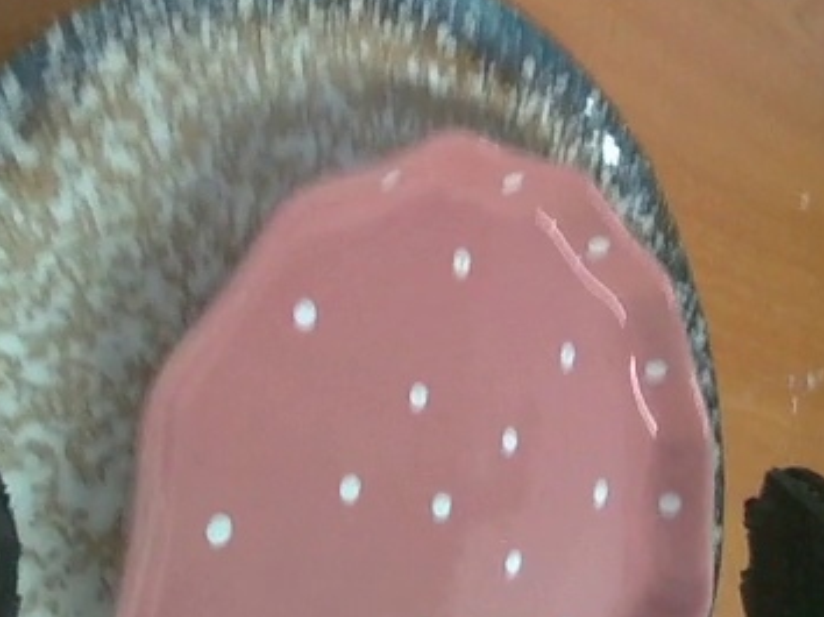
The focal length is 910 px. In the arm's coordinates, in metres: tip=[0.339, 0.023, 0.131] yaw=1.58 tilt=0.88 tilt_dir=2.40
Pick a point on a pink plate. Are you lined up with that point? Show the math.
Pink plate: pixel (420, 525)
Where the gripper would land, going straight down: (25, 437)
Offset right in the image ≈ 0.098 m
Offset up in the image ≈ -0.028 m
Image right, in the arm's axes = (cos(yaw), sin(yaw)) = (cos(1.58), sin(1.58)) = (-0.009, 1.000)
Image up, in the arm's axes = (-sin(yaw), cos(yaw)) = (-1.000, -0.009)
Move = offset right × image right + offset up × image up = 0.098 × (-0.009, 1.000) + (-0.028) × (-1.000, -0.009) = (0.027, 0.098) m
Goal = tip + move = (0.339, 0.023) + (0.027, 0.098) = (0.366, 0.121) m
Distance to move = √(0.027² + 0.098²) = 0.102 m
Lined up (within 0.02 m)? 0.102 ≥ 0.02, so no
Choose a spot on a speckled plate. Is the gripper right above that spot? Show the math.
Speckled plate: pixel (68, 222)
Where the gripper would land, going straight down: (25, 437)
Offset right in the image ≈ 0.006 m
Offset up in the image ≈ 0.044 m
Image right, in the arm's axes = (cos(yaw), sin(yaw)) = (cos(1.58), sin(1.58)) = (-0.009, 1.000)
Image up, in the arm's axes = (-sin(yaw), cos(yaw)) = (-1.000, -0.009)
Move = offset right × image right + offset up × image up = 0.006 × (-0.009, 1.000) + 0.044 × (-1.000, -0.009) = (-0.044, 0.006) m
Goal = tip + move = (0.339, 0.023) + (-0.044, 0.006) = (0.295, 0.029) m
Distance to move = √((-0.044)² + 0.006²) = 0.044 m
Lined up (within 0.02 m)? 0.044 ≥ 0.02, so no
